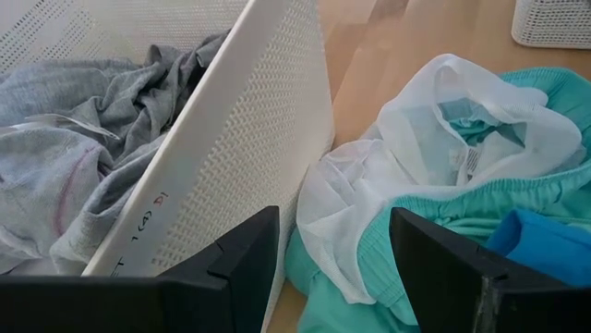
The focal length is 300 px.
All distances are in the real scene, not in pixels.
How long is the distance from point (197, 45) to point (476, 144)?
26.2 centimetres

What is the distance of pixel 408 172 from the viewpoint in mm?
237

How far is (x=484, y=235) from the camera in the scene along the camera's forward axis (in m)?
0.183

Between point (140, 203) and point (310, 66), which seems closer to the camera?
point (140, 203)

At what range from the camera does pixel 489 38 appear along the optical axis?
1.192ft

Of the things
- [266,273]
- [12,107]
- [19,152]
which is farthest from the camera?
[12,107]

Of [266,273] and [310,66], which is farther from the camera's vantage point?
[310,66]

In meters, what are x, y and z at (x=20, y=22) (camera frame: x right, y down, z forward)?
(-0.263, -0.139, 0.282)

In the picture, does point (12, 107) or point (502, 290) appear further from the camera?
point (12, 107)

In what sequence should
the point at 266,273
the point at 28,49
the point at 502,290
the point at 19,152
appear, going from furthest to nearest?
the point at 28,49
the point at 19,152
the point at 266,273
the point at 502,290

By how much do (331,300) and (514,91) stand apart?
7.84 inches

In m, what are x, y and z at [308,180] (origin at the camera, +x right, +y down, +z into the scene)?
(0.009, 0.010, 0.254)

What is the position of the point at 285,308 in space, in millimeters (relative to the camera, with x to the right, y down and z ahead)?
(-12, 133, 286)

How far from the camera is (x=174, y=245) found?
126 millimetres

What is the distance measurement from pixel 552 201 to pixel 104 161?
0.262 meters

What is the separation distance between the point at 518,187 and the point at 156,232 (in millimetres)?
202

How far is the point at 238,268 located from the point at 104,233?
62 millimetres

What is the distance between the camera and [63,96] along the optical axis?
0.244 meters

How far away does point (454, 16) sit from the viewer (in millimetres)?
399

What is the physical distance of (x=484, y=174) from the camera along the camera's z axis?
0.205 m

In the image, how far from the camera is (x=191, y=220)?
13.4 cm

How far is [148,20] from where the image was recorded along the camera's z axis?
1.001 feet

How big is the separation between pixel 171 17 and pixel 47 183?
21.4 centimetres
